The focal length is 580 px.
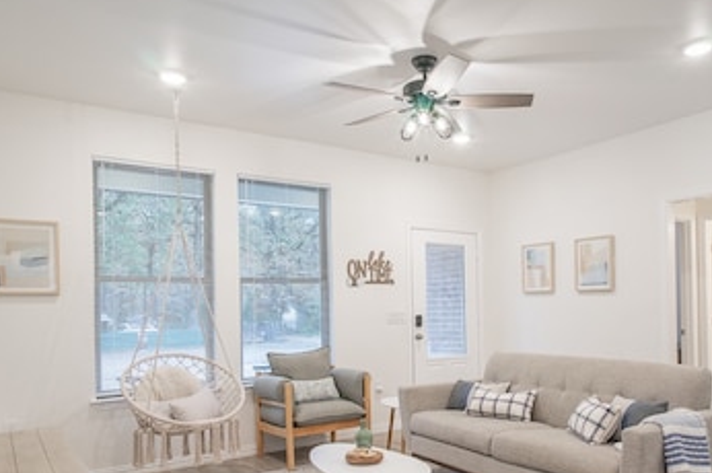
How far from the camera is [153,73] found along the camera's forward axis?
4.00m

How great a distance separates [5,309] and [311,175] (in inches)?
102

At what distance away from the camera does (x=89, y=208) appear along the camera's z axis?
4.55m

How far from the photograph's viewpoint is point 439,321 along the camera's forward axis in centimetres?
612

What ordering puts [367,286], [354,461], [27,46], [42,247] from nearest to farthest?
[354,461] → [27,46] → [42,247] → [367,286]

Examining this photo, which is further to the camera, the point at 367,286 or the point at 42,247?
the point at 367,286

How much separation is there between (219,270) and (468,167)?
9.90 feet

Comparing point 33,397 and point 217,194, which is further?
point 217,194

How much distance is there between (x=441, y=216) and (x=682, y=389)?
3493 millimetres

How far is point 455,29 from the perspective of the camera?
3.26 meters

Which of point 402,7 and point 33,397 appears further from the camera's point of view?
point 33,397

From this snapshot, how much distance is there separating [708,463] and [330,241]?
12.1 feet

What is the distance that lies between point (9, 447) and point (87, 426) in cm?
156

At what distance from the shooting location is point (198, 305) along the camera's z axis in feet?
16.1

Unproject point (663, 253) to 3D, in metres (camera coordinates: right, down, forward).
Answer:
(2.64, 0.15, 4.75)

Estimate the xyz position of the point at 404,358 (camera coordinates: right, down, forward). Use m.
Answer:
(0.50, 1.25, 5.73)

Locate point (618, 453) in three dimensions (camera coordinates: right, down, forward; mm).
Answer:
(1314, 1086, 2681)

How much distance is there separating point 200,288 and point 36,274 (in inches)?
43.1

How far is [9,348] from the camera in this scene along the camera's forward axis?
13.7 ft

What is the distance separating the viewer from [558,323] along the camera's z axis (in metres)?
5.64

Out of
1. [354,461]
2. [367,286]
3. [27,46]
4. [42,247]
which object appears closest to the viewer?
[354,461]

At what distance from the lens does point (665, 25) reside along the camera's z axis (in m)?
3.17

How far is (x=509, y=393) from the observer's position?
3.80m
